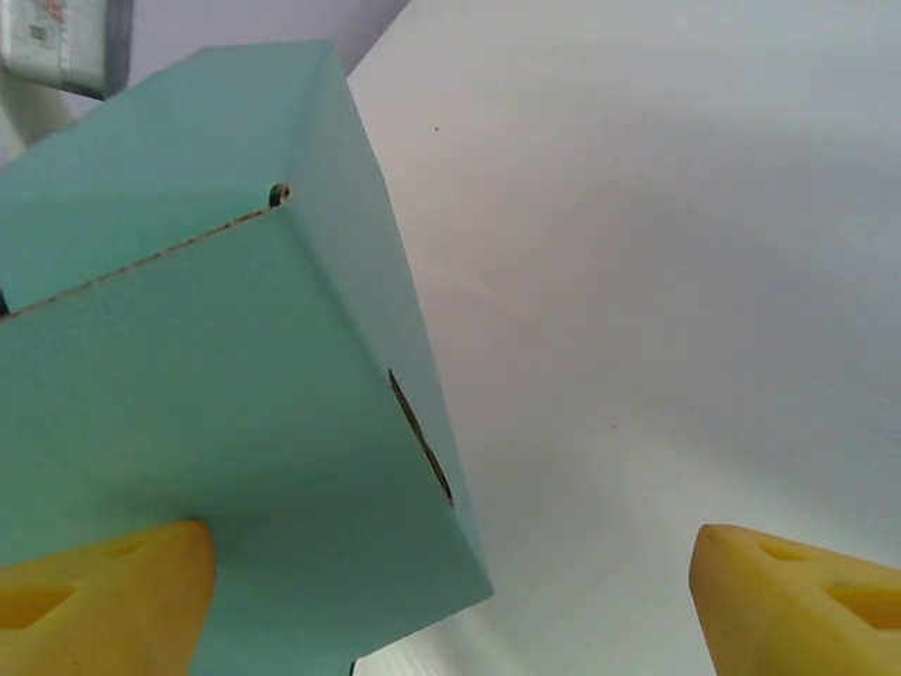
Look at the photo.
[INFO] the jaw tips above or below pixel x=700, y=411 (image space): below
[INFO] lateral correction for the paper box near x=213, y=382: left
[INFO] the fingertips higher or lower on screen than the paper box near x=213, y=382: lower
